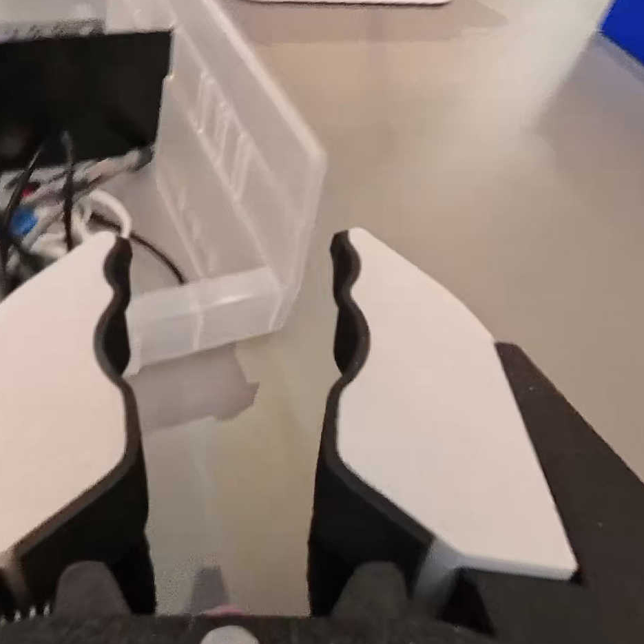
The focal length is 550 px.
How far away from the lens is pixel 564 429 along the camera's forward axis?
8.4 centimetres

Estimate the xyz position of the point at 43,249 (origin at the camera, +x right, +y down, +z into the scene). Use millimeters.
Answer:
(-127, -33, 231)

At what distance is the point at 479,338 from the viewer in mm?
98

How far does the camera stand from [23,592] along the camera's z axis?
0.061 m

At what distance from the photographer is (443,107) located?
417 millimetres

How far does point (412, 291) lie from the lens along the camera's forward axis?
0.350 feet

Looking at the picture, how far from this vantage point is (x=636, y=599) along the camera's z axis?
0.066 meters

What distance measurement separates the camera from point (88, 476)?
0.068 meters

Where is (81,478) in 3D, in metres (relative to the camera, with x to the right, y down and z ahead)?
(-0.031, 0.019, 0.067)

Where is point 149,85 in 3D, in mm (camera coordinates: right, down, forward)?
(-92, -125, 270)

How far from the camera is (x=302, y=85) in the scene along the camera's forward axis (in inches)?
15.40

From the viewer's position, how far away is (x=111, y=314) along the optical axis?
0.304 ft
